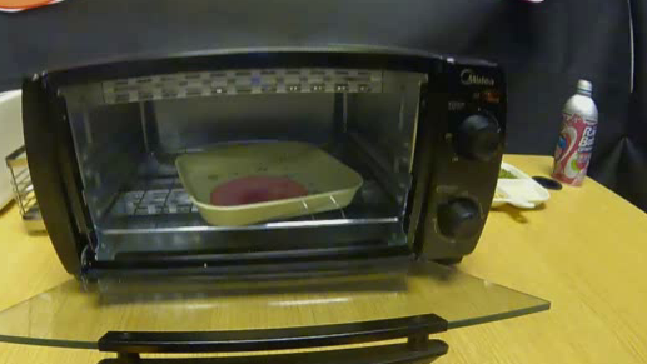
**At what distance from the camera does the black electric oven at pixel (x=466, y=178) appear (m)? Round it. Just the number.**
0.29

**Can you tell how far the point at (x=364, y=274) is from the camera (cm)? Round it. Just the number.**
33

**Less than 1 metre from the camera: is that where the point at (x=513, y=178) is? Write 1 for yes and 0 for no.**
1

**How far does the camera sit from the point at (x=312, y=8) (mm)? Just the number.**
674

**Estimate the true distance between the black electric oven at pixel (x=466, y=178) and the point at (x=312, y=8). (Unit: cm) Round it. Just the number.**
54

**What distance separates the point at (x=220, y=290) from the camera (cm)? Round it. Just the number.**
30

